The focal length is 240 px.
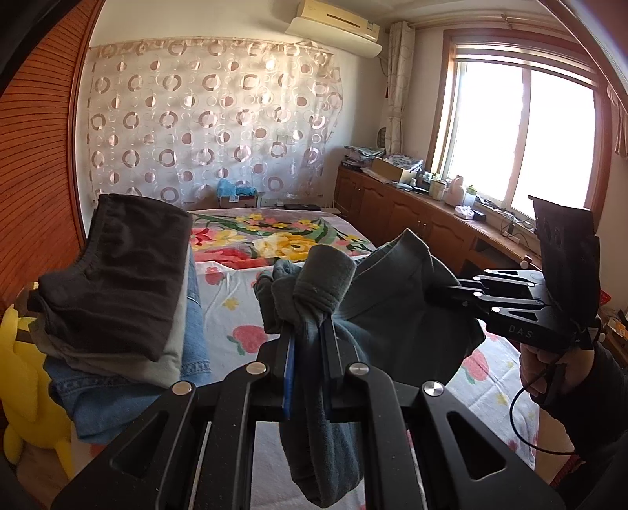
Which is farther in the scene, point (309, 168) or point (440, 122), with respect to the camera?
point (309, 168)

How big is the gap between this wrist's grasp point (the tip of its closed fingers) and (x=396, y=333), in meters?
0.067

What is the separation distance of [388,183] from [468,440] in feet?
6.185

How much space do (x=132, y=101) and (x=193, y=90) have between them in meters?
0.505

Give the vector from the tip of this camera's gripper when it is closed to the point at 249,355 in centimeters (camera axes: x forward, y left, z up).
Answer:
(13.8, 6.8, -7.2)

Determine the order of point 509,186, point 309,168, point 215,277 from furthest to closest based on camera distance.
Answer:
point 309,168 > point 509,186 > point 215,277

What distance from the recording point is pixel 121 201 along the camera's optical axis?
0.227 metres

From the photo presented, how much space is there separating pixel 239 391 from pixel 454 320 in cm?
17.2

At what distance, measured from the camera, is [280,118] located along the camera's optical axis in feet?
5.737

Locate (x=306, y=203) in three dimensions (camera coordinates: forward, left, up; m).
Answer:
(2.235, 0.011, 0.580)

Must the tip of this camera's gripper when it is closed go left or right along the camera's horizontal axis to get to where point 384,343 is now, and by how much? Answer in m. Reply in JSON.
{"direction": "right", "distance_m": 0.051}

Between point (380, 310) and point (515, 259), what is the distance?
1.263 metres

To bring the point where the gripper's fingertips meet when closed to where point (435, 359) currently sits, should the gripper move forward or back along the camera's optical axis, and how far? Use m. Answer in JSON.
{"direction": "forward", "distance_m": 0.023}

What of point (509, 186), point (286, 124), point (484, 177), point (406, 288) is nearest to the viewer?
point (406, 288)

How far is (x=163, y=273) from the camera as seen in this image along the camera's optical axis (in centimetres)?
20.1

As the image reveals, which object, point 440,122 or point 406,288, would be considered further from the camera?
point 440,122

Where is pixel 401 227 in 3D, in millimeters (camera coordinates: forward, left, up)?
(1659, -676, 269)

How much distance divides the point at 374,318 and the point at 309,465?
0.102 m

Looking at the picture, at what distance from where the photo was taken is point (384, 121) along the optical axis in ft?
6.663

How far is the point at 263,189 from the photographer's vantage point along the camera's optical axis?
2.020 metres

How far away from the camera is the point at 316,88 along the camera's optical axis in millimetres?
1702

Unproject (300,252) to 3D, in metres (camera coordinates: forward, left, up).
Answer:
(1.088, 0.035, 0.057)

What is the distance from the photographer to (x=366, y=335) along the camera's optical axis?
0.144 m

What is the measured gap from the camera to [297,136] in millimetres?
1877

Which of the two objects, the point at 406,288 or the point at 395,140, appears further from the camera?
the point at 395,140

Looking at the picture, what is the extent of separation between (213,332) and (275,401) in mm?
248

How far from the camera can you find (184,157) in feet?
5.285
